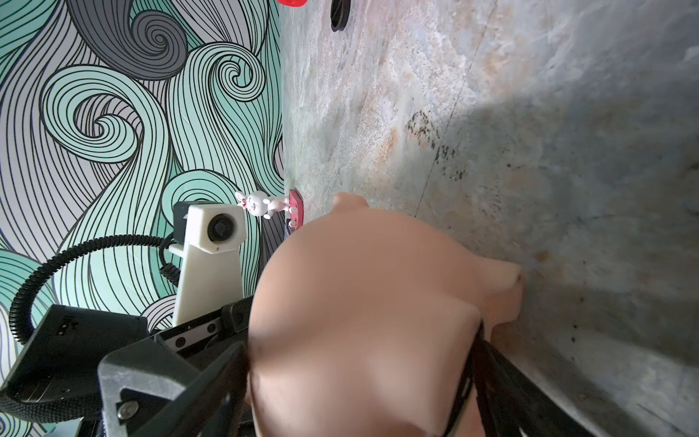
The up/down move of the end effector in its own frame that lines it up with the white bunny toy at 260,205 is 0.090 meters down.
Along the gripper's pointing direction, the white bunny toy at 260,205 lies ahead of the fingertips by 0.333 meters.
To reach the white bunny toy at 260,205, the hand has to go left.
